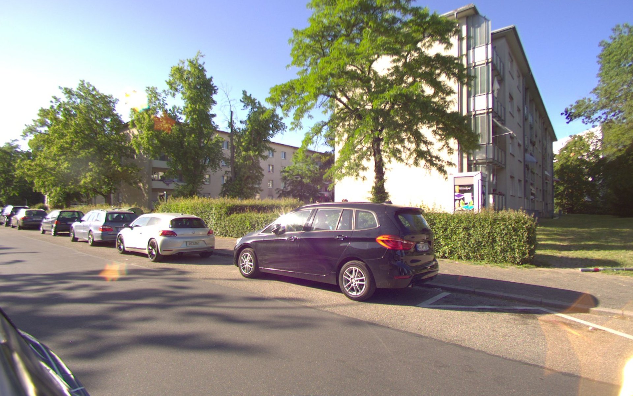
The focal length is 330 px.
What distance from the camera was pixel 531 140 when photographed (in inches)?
1167

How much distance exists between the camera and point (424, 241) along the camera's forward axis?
17.7 ft

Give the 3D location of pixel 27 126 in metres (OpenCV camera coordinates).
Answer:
(-39.51, -9.44, 45.71)

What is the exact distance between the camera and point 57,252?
11424 millimetres

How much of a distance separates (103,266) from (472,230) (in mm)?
9737

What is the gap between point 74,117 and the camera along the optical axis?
125 ft

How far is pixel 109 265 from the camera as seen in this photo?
8.85 metres

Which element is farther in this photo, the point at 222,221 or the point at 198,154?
the point at 198,154

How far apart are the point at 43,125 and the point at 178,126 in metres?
23.1

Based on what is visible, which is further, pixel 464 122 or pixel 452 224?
pixel 464 122

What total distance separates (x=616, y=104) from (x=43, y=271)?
140 ft

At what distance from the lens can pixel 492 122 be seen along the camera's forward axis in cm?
1765

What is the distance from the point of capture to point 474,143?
47.2 feet

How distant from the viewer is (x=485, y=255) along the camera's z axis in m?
8.58

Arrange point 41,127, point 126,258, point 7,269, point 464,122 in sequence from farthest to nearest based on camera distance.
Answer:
1. point 41,127
2. point 464,122
3. point 126,258
4. point 7,269

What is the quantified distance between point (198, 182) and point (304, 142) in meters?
25.8

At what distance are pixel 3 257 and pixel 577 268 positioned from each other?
15.8m

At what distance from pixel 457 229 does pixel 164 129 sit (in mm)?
36459

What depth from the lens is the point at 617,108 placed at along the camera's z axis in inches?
1174

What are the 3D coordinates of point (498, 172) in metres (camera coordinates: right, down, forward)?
(11.66, -1.50, 20.52)

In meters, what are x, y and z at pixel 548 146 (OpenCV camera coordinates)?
(32.32, -6.72, 44.82)

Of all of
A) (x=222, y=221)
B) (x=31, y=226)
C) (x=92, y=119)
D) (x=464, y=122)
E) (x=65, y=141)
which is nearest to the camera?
(x=464, y=122)
